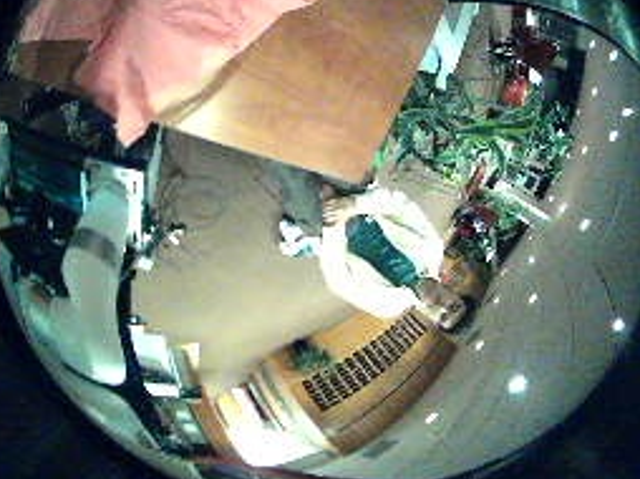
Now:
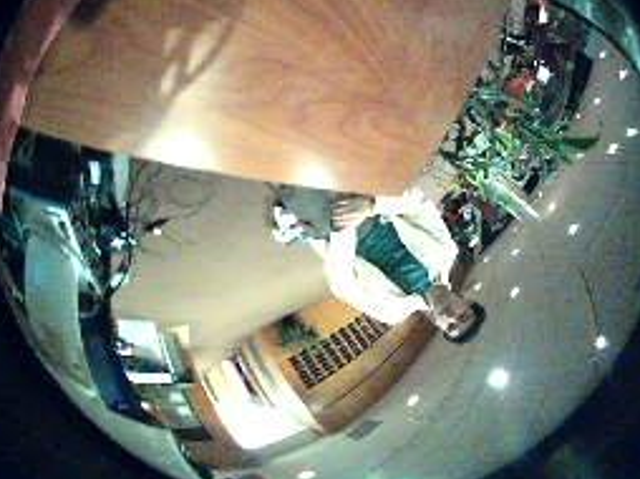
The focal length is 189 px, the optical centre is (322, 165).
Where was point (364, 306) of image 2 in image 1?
[358, 299]
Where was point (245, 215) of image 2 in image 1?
[255, 229]
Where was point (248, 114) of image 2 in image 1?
[250, 122]
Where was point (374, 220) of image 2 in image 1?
[361, 219]
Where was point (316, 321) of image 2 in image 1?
[330, 345]
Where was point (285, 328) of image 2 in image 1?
[298, 352]
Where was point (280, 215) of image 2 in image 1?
[286, 228]
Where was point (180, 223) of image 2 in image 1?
[196, 232]
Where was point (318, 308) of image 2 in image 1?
[332, 333]
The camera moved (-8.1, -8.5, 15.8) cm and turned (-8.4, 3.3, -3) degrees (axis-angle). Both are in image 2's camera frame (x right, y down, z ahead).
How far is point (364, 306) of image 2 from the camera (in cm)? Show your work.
Match in image 1: (358, 299)
Lens distortion: too large to triangulate
Estimated depth ≈ 64.3 cm
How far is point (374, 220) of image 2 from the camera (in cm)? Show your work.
Match in image 1: (361, 219)
Lens distortion: small
Corrected for the turn = (361, 219) rotated by (8.4, -3.3, 3) degrees = (347, 191)
Shift in y = 191 - 220 = -29 px
Pixels from centre = 191 - 165 = 26 px
Depth = (focal length · move down - pixels from centre · move ahead) / shift = (189 · (-8.5) - 26 · 15.8) / (-29) = (-1606.5 - 410.8) / (-29) = -2017.3 / (-29) = 69.6 cm
